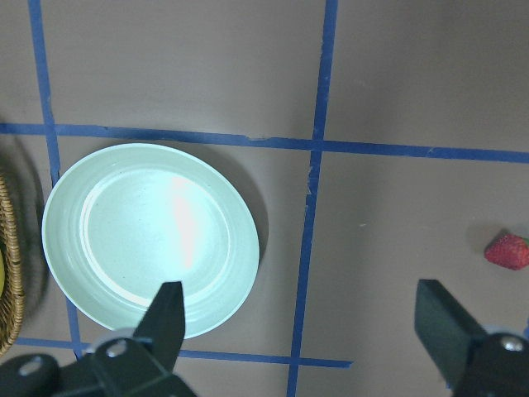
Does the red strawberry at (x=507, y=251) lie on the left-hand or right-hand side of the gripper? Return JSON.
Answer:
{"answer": "right"}
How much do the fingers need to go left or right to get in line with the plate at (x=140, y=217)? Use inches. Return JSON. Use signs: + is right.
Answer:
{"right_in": -5.4}
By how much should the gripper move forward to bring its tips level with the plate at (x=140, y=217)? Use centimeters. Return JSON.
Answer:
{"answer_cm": 19.9}
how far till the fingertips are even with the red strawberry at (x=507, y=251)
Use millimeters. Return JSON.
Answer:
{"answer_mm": 183}
